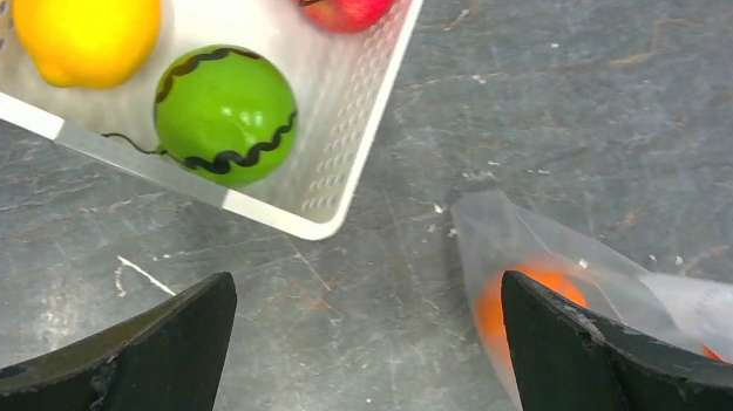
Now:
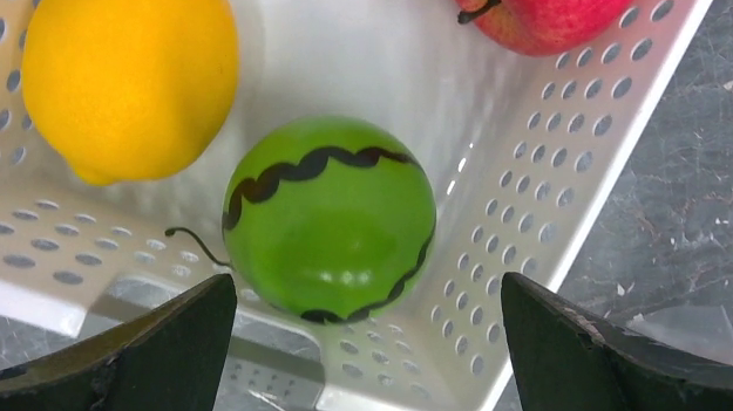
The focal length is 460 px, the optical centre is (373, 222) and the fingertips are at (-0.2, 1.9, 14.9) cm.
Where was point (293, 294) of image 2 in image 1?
[209, 135]
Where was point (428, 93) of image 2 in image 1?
[288, 63]
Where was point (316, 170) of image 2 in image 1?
[222, 55]
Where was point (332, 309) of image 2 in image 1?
[235, 149]
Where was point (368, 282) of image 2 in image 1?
[260, 121]
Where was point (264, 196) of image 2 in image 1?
[189, 70]
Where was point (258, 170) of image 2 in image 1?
[184, 60]
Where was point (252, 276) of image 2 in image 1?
[178, 136]
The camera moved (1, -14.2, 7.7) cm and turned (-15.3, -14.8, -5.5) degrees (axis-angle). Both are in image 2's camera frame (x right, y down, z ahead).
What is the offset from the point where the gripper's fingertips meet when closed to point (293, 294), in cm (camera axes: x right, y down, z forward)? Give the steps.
Same point in image 1: (209, 135)
Lens distortion: small
With the camera's turn undone = (209, 135) rotated by (15.3, 14.8, 5.5) degrees = (341, -4)
Shift in y = -4 − 294 = -298 px
Pixels from centre = -4 − 222 = -226 px
Depth = (focal length × move down − pixels from centre × move ahead) / shift = (460 × (-14.2) − (-226) × 7.7) / (-298) = (-6532 − (-1740.2)) / (-298) = -4791.8 / (-298) = 16.1 cm
Right of the camera = (x − centre x) × depth / focal length = (293 − 373) × 16.1 / 460 = -2.8 cm
Down from the camera = (y − centre y) × depth / focal length = (294 − 222) × 16.1 / 460 = 2.5 cm
From the fingertips = (right, down, depth) − fingertips = (-2.8, 2.5, 16.1) − (-0.2, 1.9, 14.9) = (-2.6, 0.6, 1.2) cm
Is that point where the fingertips would close? maybe
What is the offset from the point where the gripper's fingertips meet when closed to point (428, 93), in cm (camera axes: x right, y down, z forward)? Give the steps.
Same point in image 1: (288, 63)
Lens distortion: small
With the camera's turn undone = (288, 63) rotated by (15.3, 14.8, 5.5) degrees = (429, -93)
Shift in y = -93 − 93 = -186 px
Pixels from centre = -93 − 222 = -315 px
Depth = (focal length × move down − pixels from centre × move ahead) / shift = (460 × (-14.2) − (-315) × 7.7) / (-186) = (-6532 − (-2425.5)) / (-186) = -4106.5 / (-186) = 22.1 cm
Right of the camera = (x − centre x) × depth / focal length = (428 − 373) × 22.1 / 460 = 2.6 cm
Down from the camera = (y − centre y) × depth / focal length = (93 − 222) × 22.1 / 460 = -6.2 cm
From the fingertips = (right, down, depth) − fingertips = (2.6, -6.2, 22.1) − (-0.2, 1.9, 14.9) = (2.8, -8.1, 7.2) cm
Is that point where the fingertips would close? no
